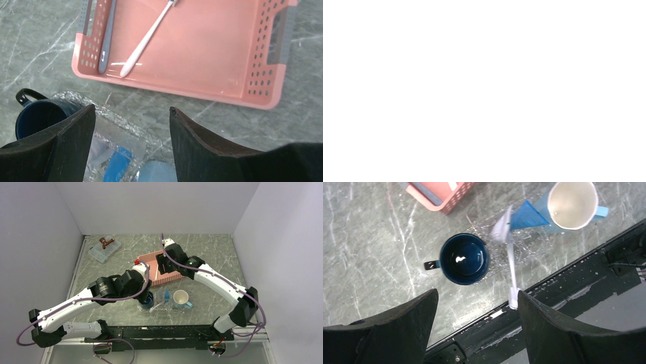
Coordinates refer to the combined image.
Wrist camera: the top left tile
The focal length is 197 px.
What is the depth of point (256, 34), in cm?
33.2
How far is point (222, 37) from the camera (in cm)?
34.9
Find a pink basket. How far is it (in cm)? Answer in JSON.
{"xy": [269, 92], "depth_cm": 27.1}
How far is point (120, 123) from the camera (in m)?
0.367
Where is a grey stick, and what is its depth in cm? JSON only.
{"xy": [108, 27], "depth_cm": 36.4}
